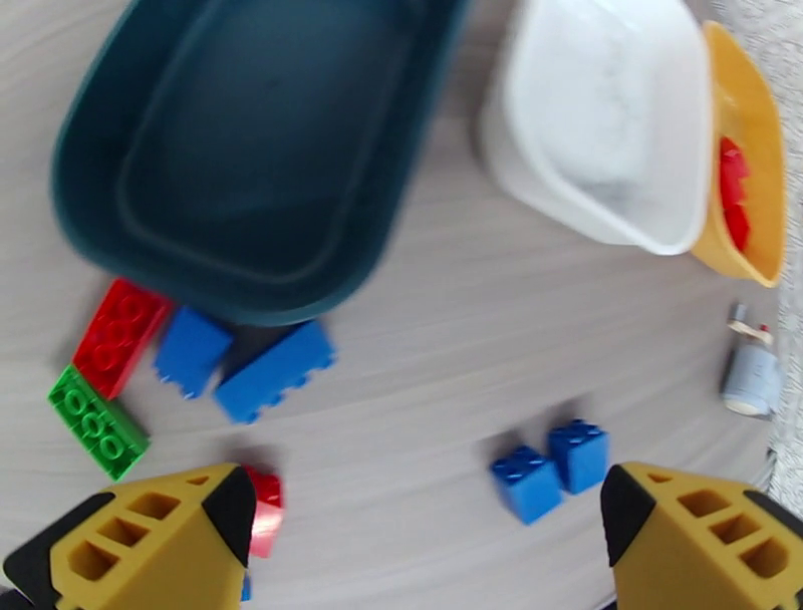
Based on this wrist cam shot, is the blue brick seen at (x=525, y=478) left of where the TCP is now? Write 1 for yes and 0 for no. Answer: 0
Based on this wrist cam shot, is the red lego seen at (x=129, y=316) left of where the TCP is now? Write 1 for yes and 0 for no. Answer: 1
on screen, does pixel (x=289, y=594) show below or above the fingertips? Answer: In the picture, pixel (x=289, y=594) is below the fingertips.
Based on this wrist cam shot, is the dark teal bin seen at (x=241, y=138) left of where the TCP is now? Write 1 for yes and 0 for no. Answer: 1
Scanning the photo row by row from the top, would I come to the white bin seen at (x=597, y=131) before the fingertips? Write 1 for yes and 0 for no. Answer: 1.
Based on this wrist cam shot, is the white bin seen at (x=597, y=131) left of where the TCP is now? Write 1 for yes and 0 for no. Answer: 0
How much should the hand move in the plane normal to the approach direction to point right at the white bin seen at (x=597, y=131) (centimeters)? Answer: Go 13.9cm to the right and 6.8cm up.
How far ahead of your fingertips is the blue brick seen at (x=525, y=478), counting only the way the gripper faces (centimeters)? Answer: Close to 9.6cm.
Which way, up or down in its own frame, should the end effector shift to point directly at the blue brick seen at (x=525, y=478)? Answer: Move the gripper down.
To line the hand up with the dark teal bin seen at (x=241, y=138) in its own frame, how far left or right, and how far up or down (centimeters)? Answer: Shift 9.5cm to the left and 6.7cm up.
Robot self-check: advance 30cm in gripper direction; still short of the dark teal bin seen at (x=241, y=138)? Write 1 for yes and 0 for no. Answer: 0
